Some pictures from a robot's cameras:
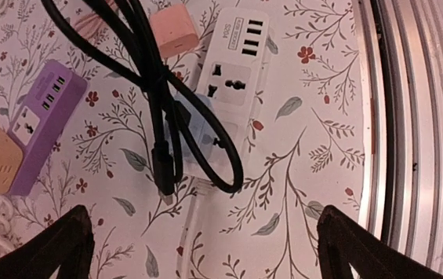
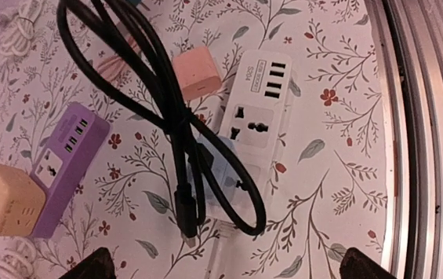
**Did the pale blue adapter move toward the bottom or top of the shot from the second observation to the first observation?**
top

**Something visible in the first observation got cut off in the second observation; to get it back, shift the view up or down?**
down

